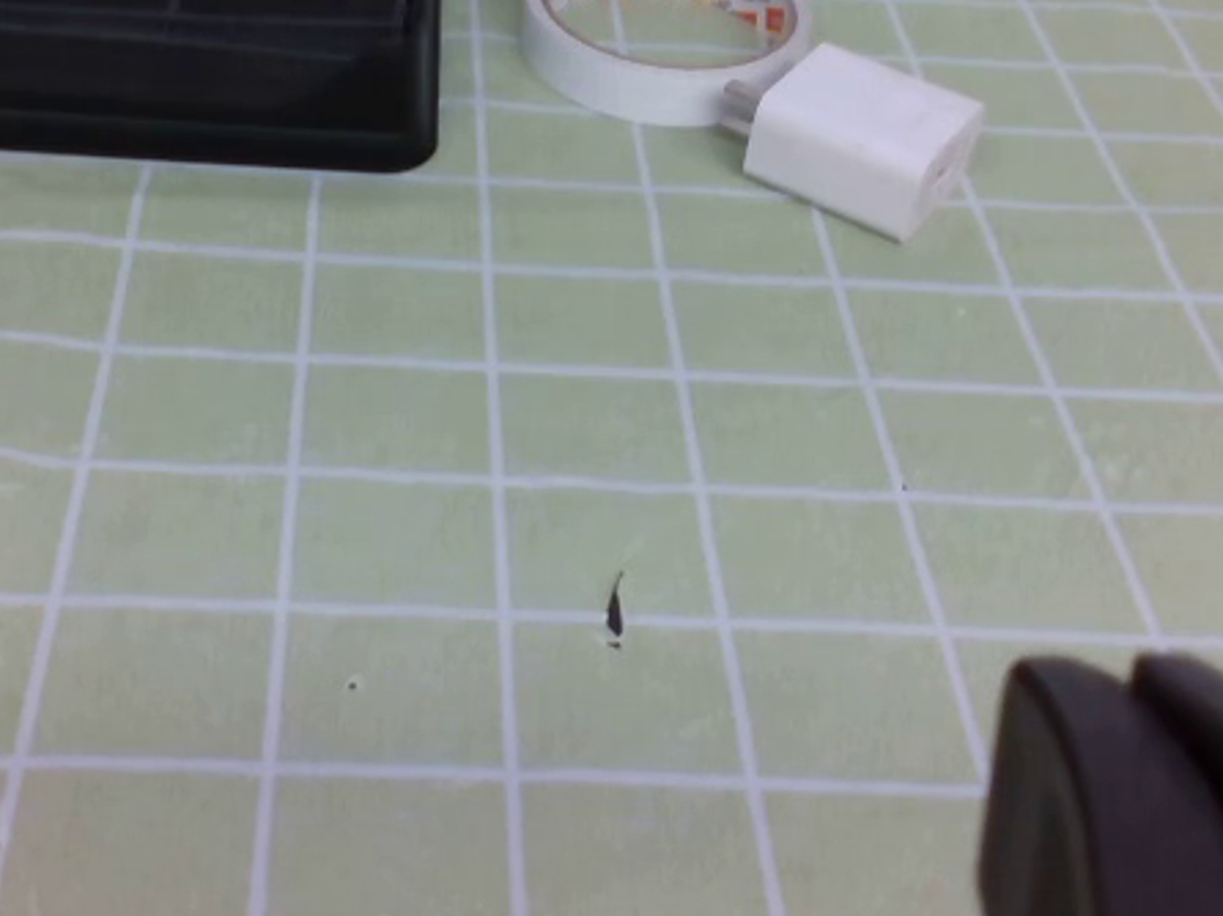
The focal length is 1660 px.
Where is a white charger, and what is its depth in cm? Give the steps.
Position in the image: (865, 138)
Opposite edges: (726, 86), (960, 180)
Apparent size = sqrt((960 - 726)^2 + (180 - 86)^2) = 252 px
Actual size ≈ 7.4 cm
Depth = focal length * actual size / apparent size = 1660 * 7.4 / 252 = 48.7 cm
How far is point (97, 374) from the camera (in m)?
0.413
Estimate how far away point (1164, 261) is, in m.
0.483
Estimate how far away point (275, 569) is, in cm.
37.2
